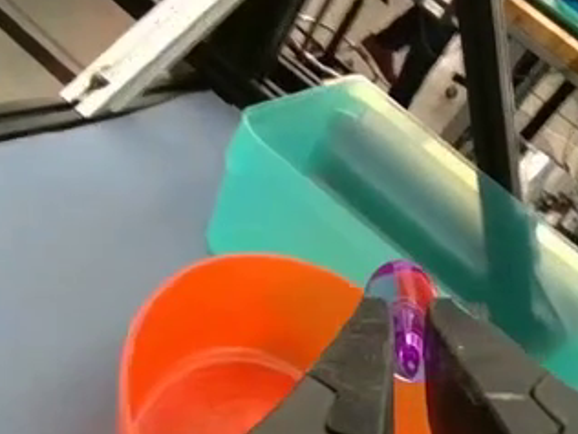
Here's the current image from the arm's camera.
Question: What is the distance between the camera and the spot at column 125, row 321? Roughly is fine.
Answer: 231 millimeters

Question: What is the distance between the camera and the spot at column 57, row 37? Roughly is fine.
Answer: 1903 millimeters

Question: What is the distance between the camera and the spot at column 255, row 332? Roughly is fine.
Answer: 229 millimeters

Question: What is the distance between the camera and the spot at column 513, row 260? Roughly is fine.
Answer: 291 millimeters

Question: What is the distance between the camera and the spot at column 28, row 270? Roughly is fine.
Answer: 229 millimeters

